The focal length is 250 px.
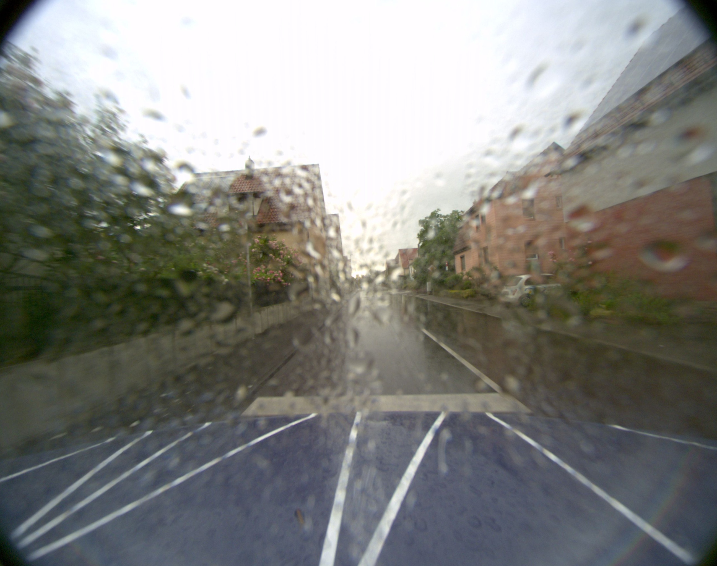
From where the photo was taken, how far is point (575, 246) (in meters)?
10.5

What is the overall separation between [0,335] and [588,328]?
1167 centimetres

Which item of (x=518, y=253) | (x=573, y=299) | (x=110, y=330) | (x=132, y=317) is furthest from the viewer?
(x=518, y=253)

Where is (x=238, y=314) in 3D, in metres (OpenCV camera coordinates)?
(-3.13, 0.74, 6.47)

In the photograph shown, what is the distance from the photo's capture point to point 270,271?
10.2 meters

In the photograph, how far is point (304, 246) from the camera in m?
14.6

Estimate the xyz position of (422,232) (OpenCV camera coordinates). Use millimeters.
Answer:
(9356, -7990, 37459)

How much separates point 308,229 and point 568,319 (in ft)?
40.4

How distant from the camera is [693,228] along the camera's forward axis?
6.75m

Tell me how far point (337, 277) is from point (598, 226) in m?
20.0

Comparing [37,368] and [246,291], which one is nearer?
[37,368]

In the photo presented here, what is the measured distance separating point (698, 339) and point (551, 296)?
4158mm

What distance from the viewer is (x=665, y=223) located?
291 inches

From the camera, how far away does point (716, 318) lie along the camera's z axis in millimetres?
6339

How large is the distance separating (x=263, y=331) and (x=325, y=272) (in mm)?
12531

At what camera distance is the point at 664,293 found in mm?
7522

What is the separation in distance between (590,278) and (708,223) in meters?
3.38

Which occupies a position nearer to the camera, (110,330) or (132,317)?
(110,330)

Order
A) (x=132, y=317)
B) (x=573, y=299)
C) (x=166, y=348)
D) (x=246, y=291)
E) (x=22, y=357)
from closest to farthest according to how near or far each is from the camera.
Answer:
(x=22, y=357)
(x=132, y=317)
(x=166, y=348)
(x=246, y=291)
(x=573, y=299)

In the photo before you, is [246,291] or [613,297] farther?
[613,297]

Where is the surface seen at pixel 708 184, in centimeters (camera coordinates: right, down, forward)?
(885, -257, 641)

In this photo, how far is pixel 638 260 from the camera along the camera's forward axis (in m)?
8.20

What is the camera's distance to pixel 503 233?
1686cm
